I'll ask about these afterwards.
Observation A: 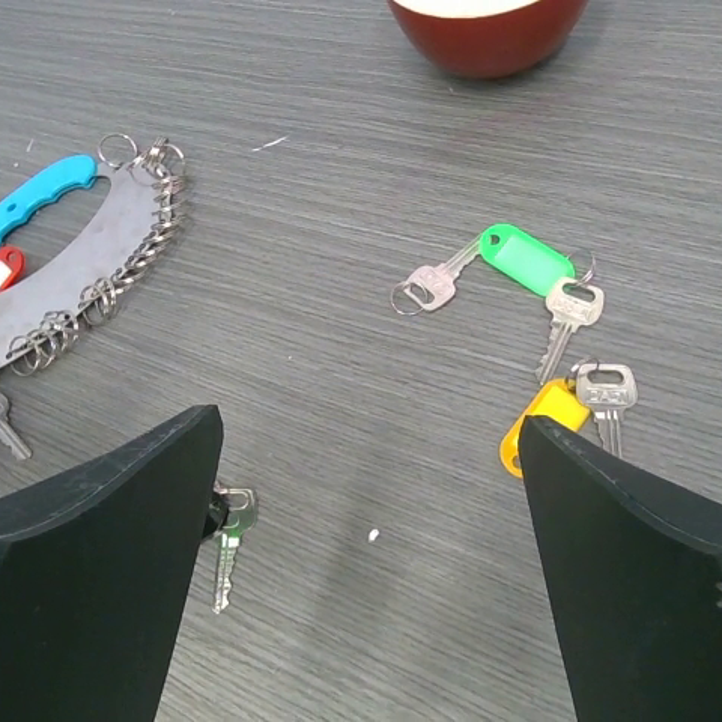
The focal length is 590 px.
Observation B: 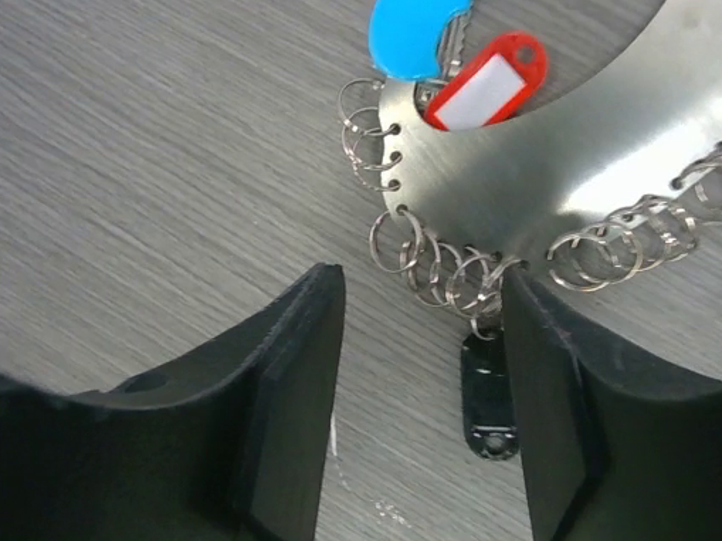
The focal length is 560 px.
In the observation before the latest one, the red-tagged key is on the left.
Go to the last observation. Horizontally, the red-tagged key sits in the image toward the right.
